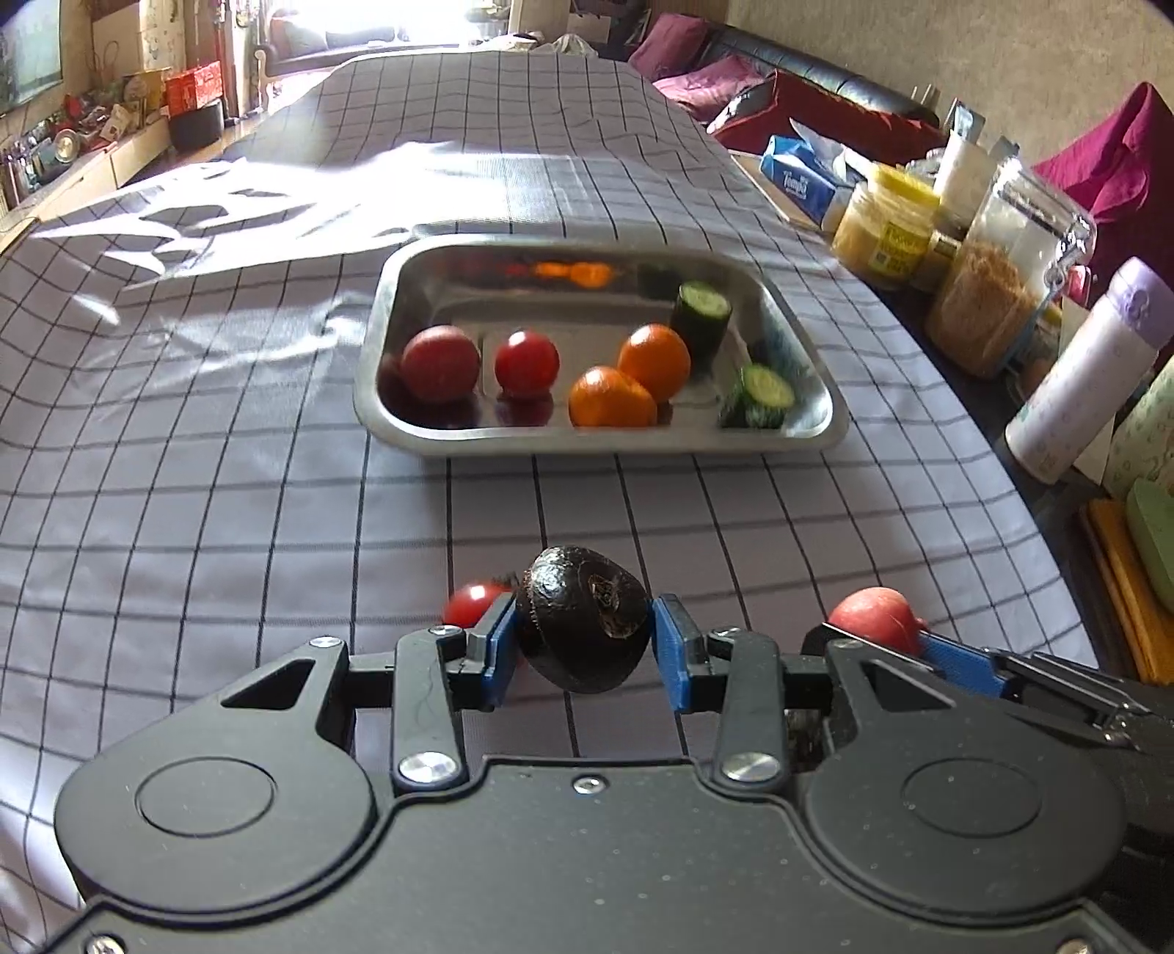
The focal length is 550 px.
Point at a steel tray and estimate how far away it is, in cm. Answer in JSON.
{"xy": [475, 282], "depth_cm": 32.5}
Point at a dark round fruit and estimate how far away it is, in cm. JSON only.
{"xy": [585, 621], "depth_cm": 12.9}
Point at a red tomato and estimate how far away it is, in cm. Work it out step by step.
Pixel: (527, 359)
Edge pixels: (527, 330), (527, 398)
Size in pixels = 398 - 330 = 68 px
Actual size ~ 3.5 cm
Depth = focal length * actual size / size in pixels = 550 * 3.5 / 68 = 28.3 cm
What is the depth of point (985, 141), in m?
0.349
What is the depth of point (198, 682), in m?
0.164
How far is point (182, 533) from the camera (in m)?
0.201
